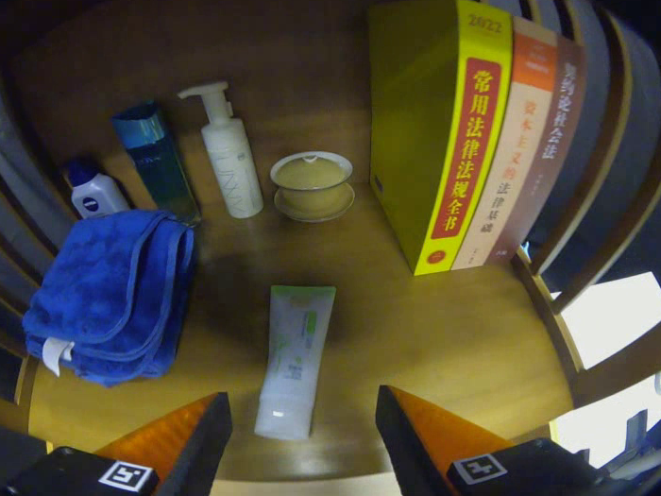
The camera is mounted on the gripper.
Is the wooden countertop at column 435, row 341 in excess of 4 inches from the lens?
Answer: Yes.
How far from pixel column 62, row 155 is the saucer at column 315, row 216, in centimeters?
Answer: 33.5 centimeters.
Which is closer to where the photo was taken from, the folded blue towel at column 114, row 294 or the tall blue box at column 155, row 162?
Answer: The folded blue towel.
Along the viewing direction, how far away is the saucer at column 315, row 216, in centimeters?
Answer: 32.6 centimeters.
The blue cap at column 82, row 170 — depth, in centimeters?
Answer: 26.1 centimeters.
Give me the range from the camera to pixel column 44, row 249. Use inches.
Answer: 9.8 inches.
